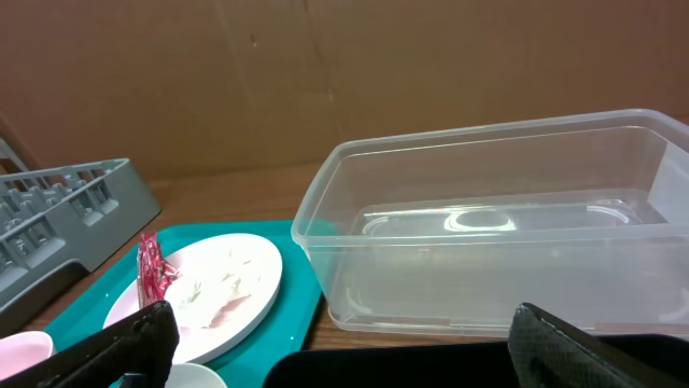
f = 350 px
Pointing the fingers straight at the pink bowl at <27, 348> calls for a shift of 29 cm left and 19 cm down.
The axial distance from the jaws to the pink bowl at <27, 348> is 16 cm.
